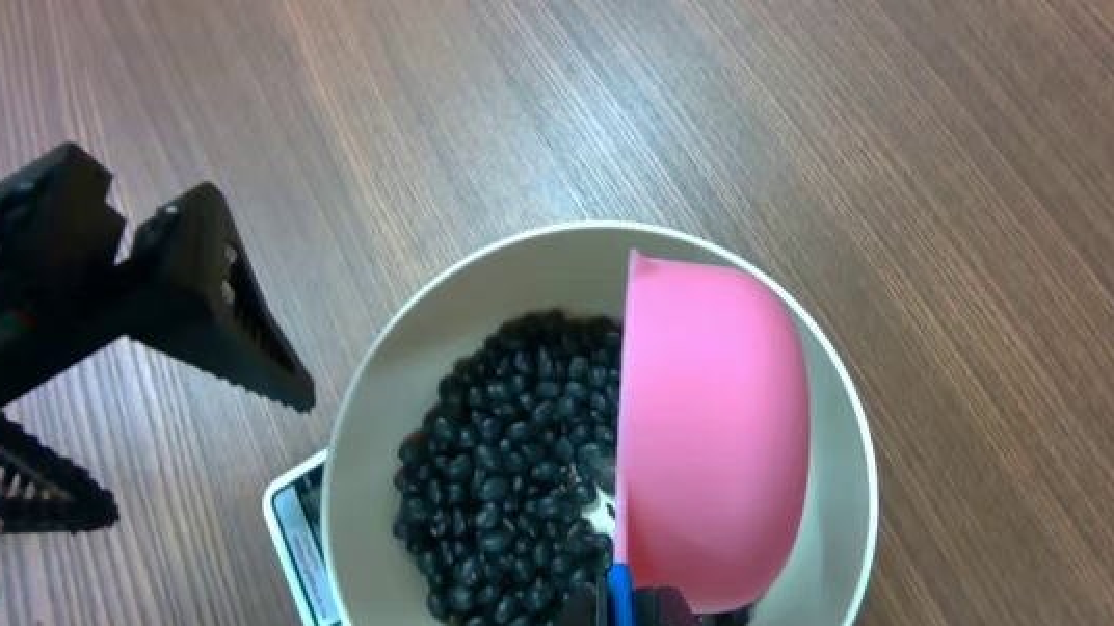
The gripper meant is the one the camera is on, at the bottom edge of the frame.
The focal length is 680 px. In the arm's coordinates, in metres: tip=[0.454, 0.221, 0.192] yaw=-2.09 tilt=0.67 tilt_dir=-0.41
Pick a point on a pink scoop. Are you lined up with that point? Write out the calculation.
Pink scoop: at (711, 414)
Where the gripper would land if it went straight down: (672, 562)
Offset right in the picture: about 0.013 m
Offset up in the picture: about 0.033 m
Picture right, in the arm's axes = (cos(yaw), sin(yaw)) = (cos(-2.09), sin(-2.09)) = (-0.496, -0.868)
Picture up, in the arm's axes = (-sin(yaw), cos(yaw)) = (0.868, -0.496)
Move = offset right * picture right + offset up * picture up = 0.013 * (-0.496, -0.868) + 0.033 * (0.868, -0.496) = (0.022, -0.028) m
New position = tip + move = (0.454, 0.221) + (0.022, -0.028) = (0.476, 0.193) m
Length of the move = sqrt(0.022^2 + (-0.028)^2) = 0.036 m
Lined up (within 0.02 m)? 0.036 >= 0.02, so no
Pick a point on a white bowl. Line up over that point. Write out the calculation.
White bowl: at (555, 267)
Where the gripper would land if it went straight down: (672, 562)
Offset right in the picture: about -0.037 m
Offset up in the picture: about 0.102 m
Picture right, in the arm's axes = (cos(yaw), sin(yaw)) = (cos(-2.09), sin(-2.09)) = (-0.496, -0.868)
Picture up, in the arm's axes = (-sin(yaw), cos(yaw)) = (0.868, -0.496)
Move = offset right * picture right + offset up * picture up = -0.037 * (-0.496, -0.868) + 0.102 * (0.868, -0.496) = (0.107, -0.018) m
New position = tip + move = (0.454, 0.221) + (0.107, -0.018) = (0.561, 0.203) m
Length of the move = sqrt(0.107^2 + (-0.018)^2) = 0.109 m
Already lined up (within 0.02 m)? 0.109 >= 0.02, so no
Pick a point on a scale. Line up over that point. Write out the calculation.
Scale: at (296, 550)
Where the gripper would land if it went straight down: (672, 562)
Offset right in the picture: about -0.165 m
Offset up in the picture: about 0.003 m
Picture right, in the arm's axes = (cos(yaw), sin(yaw)) = (cos(-2.09), sin(-2.09)) = (-0.496, -0.868)
Picture up, in the arm's axes = (-sin(yaw), cos(yaw)) = (0.868, -0.496)
Move = offset right * picture right + offset up * picture up = -0.165 * (-0.496, -0.868) + 0.003 * (0.868, -0.496) = (0.084, 0.142) m
New position = tip + move = (0.454, 0.221) + (0.084, 0.142) = (0.538, 0.363) m
Length of the move = sqrt(0.084^2 + 0.142^2) = 0.165 m
Already lined up (within 0.02 m)? 0.165 >= 0.02, so no
